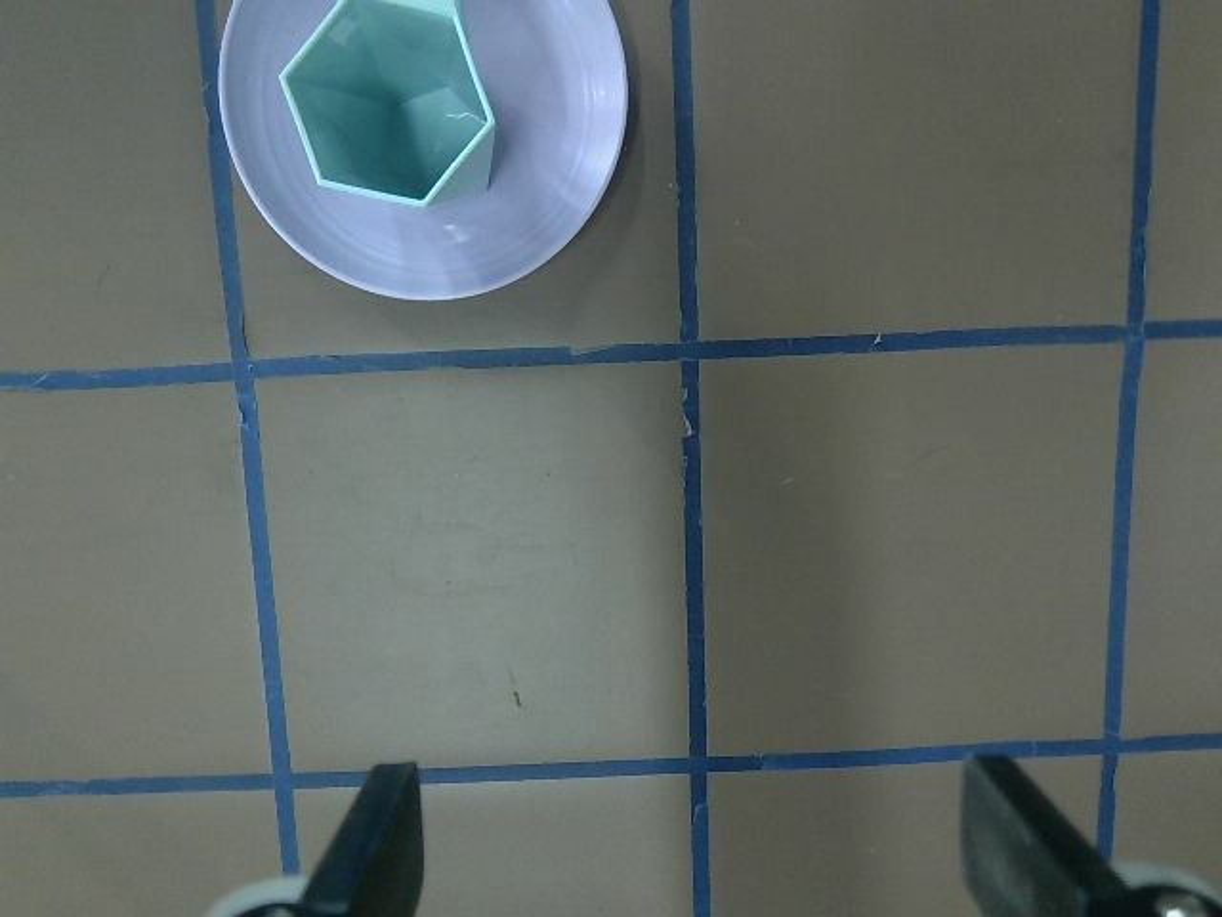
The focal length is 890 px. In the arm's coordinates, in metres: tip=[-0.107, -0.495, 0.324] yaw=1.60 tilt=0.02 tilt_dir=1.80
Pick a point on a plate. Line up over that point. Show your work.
Plate: at (548, 56)
Going straight down, the gripper lands at: (633, 498)
Gap right in the picture ≈ -0.039 m
Gap up in the picture ≈ 0.233 m
Picture right, in the arm's axes = (cos(yaw), sin(yaw)) = (cos(1.60), sin(1.60)) = (-0.029, 1.000)
Picture up, in the arm's axes = (-sin(yaw), cos(yaw)) = (-1.000, -0.029)
Move = gap right × picture right + gap up × picture up = -0.039 × (-0.029, 1.000) + 0.233 × (-1.000, -0.029) = (-0.232, -0.046) m
Goal = tip + move = (-0.107, -0.495) + (-0.232, -0.046) = (-0.339, -0.541) m
Length of the move = √((-0.232)² + (-0.046)²) = 0.237 m
Lined up before moving (within 0.02 m)? 0.237 ≥ 0.02, so no
